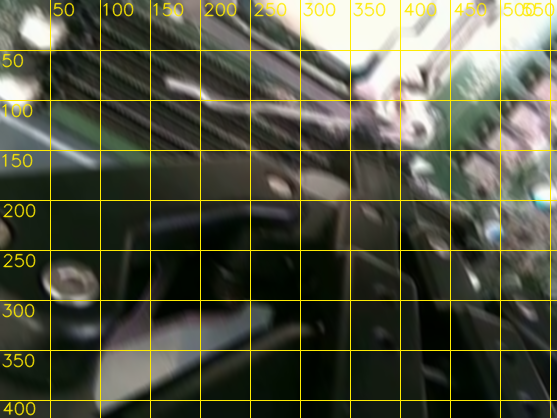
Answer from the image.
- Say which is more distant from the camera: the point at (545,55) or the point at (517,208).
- The point at (517,208)
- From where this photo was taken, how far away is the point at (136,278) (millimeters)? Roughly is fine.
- 96 millimetres
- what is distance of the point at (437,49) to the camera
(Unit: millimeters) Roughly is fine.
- 172 millimetres
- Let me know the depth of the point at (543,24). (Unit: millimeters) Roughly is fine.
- 170 millimetres
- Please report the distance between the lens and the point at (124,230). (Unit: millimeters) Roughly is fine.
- 86 millimetres
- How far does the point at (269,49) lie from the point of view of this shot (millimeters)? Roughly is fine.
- 178 millimetres
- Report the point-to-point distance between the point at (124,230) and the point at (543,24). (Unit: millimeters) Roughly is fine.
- 139 millimetres
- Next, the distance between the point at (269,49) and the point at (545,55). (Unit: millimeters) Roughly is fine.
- 80 millimetres
